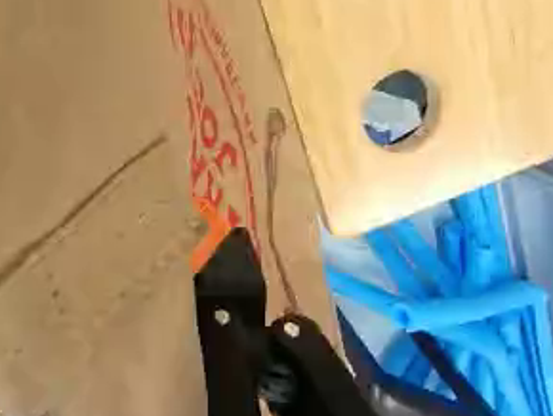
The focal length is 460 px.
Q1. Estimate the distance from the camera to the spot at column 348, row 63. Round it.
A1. 41 cm

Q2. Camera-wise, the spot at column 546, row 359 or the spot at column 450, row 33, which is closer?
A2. The spot at column 450, row 33

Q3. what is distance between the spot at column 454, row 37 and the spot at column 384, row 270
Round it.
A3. 106 cm

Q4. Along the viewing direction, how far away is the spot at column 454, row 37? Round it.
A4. 43 cm

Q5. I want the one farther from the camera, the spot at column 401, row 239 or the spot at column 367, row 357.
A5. The spot at column 401, row 239

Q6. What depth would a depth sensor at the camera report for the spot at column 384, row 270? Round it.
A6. 142 cm

